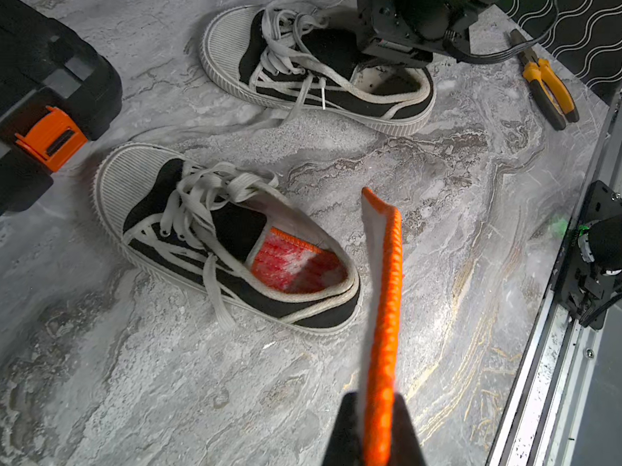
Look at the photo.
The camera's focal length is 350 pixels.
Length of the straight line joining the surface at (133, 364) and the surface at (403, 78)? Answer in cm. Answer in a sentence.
The surface at (133, 364) and the surface at (403, 78) sit about 36.9 cm from each other.
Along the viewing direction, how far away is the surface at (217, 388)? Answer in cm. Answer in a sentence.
The range from the camera to the surface at (217, 388) is 32.2 cm.
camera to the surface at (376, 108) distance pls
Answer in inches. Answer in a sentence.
The surface at (376, 108) appears at a camera distance of 14.8 in.
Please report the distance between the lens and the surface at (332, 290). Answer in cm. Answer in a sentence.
Relative to the camera, the surface at (332, 290) sits at a depth of 28.1 cm.
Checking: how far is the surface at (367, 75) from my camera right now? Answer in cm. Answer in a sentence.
From the viewpoint of this photo, the surface at (367, 75) is 38.9 cm away.
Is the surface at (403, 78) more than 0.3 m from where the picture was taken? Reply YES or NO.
YES
